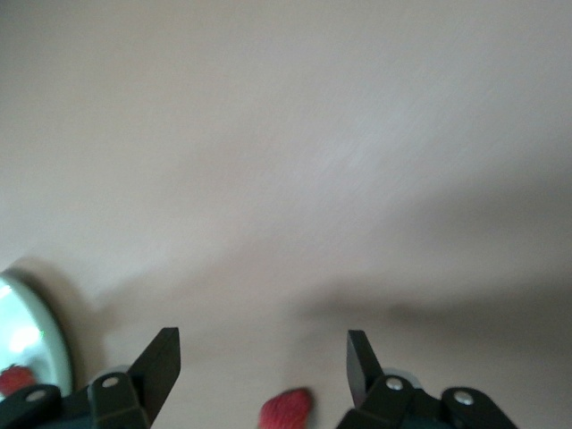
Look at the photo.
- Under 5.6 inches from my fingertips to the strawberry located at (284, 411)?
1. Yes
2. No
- 1. Yes
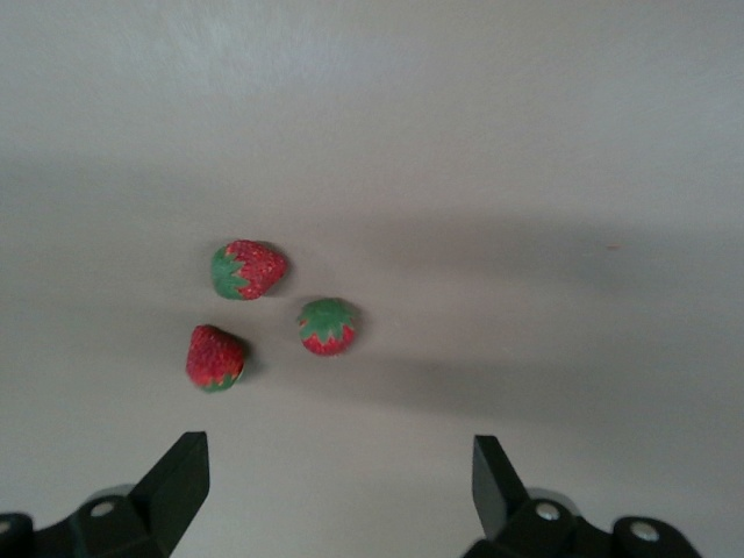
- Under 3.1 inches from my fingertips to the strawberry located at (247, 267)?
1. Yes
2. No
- 2. No
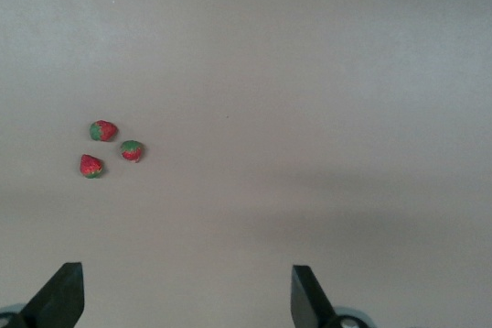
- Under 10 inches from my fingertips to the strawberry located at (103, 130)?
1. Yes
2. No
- 2. No
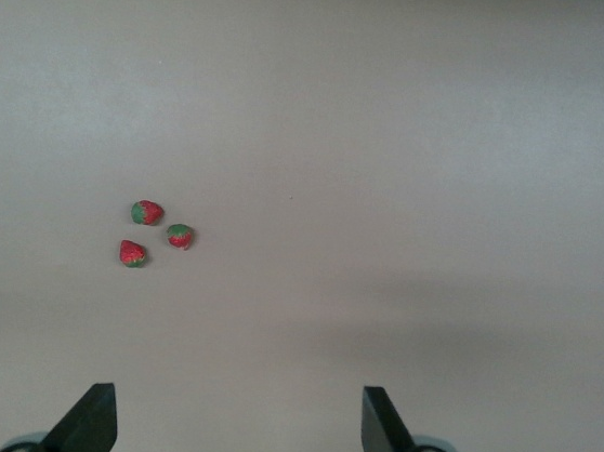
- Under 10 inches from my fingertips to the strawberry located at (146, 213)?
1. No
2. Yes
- 1. No
